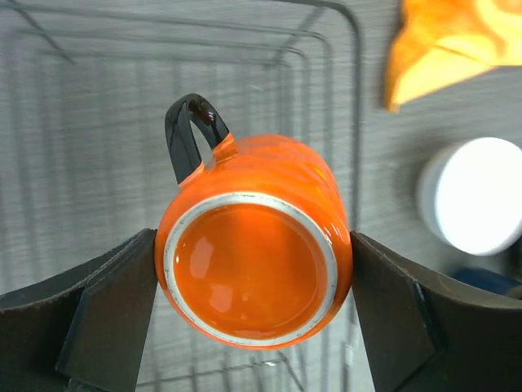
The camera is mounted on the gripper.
Planning a pinch grasp on the mug: how wide is it? Answer: ~72 mm
Say how far the mug at (x=254, y=242) is from the rack at (x=81, y=122). Answer: ~236 mm
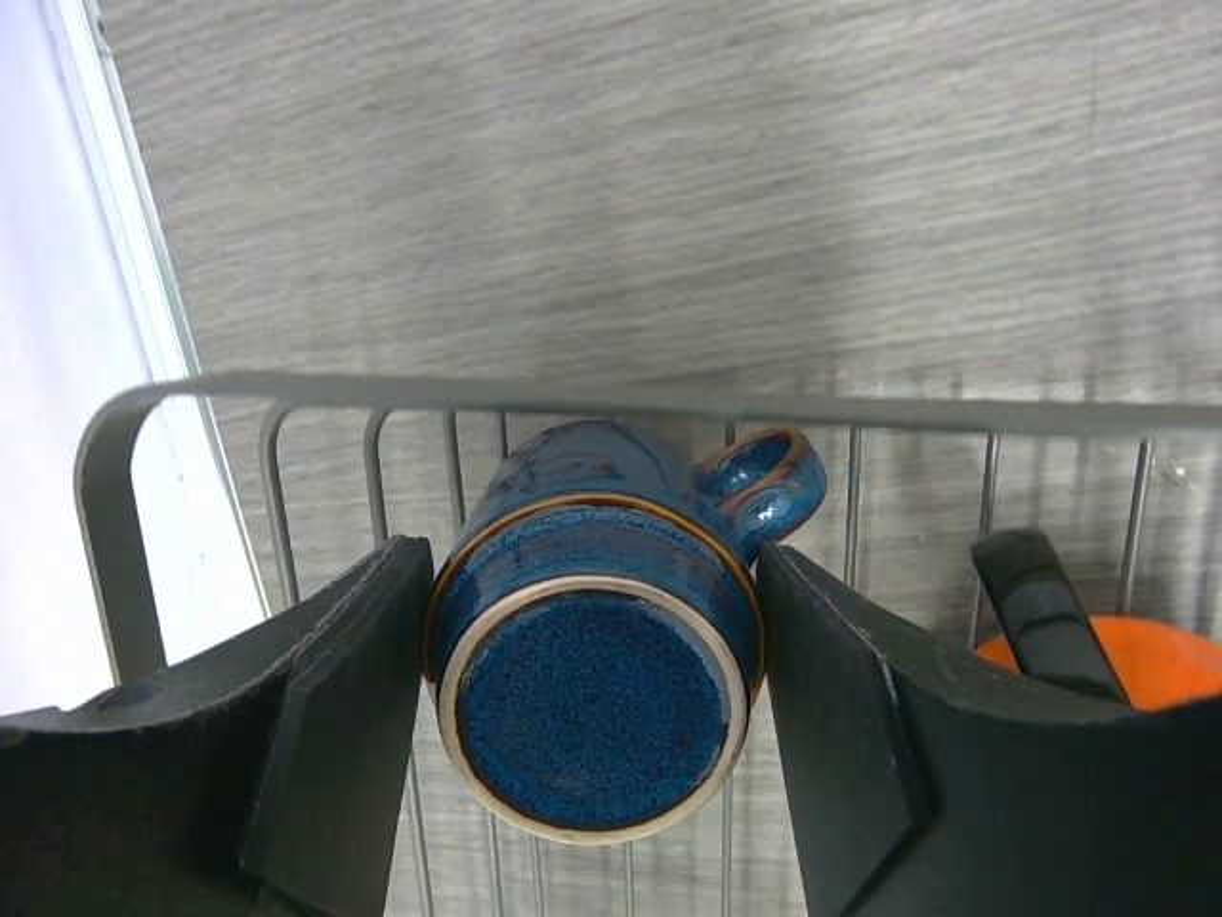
Planning a pinch grasp on the small dark blue cup: how wide is it? Answer: ~56 mm
Say how far the dish rack at (x=573, y=398) is from the small dark blue cup at (x=592, y=711). Answer: ~116 mm
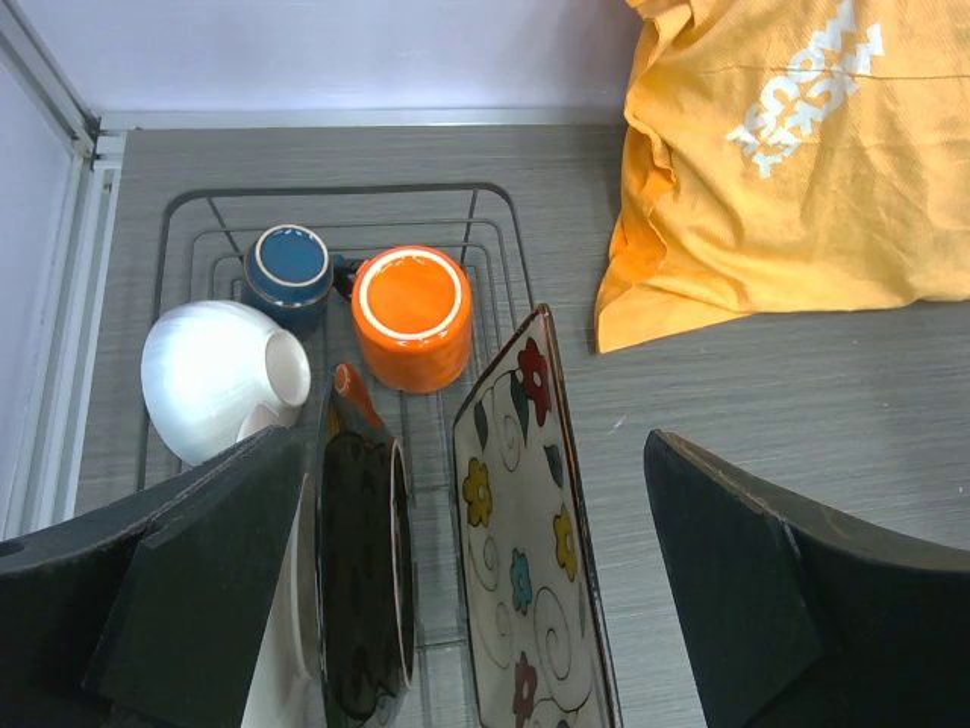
Planning a pinch grasp on the orange mug: how wide is it? Answer: ~80 mm
Say how far the square white plate at (x=531, y=517) is from the dish rack at (x=349, y=194). Answer: ~388 mm
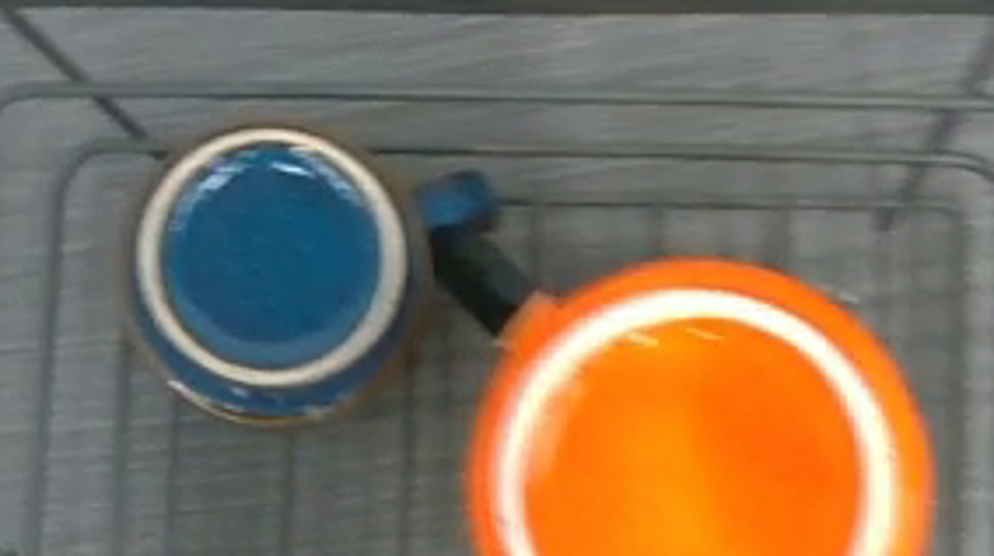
Say how far the small dark blue cup at (x=274, y=267) is from the orange mug at (x=698, y=487). Answer: ~90 mm
